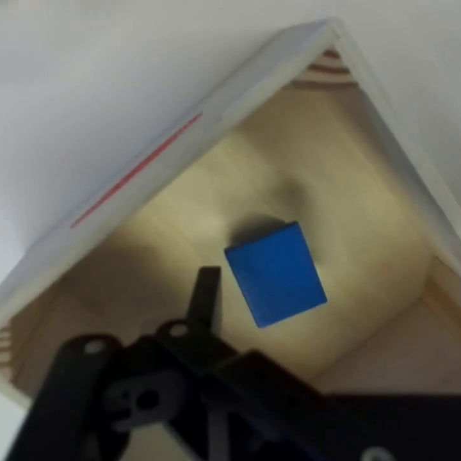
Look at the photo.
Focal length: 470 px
The span of the small blue block at (x=269, y=261) from edge to edge is 2.9 cm.
From where the picture was taken, the small blue block at (x=269, y=261) is about 17.8 cm away.
